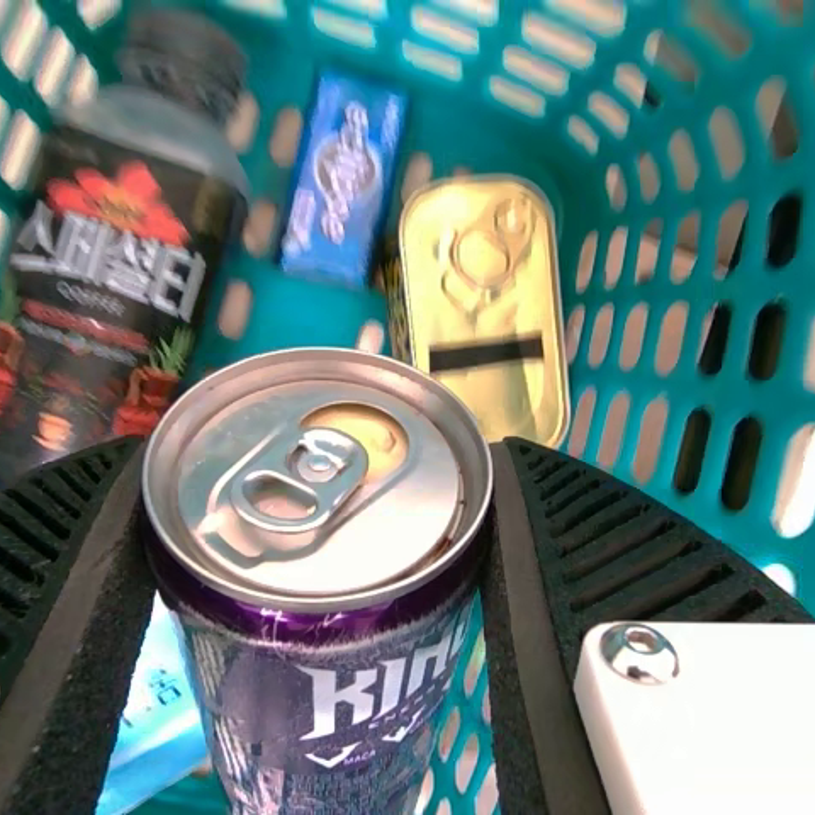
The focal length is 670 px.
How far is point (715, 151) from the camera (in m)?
0.195
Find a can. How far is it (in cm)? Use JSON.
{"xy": [318, 479], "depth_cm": 10.8}
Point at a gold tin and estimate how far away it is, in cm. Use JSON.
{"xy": [472, 287], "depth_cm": 23.1}
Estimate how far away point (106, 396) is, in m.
0.198
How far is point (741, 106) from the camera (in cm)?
18.4
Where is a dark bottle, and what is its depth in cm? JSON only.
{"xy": [140, 202], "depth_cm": 19.3}
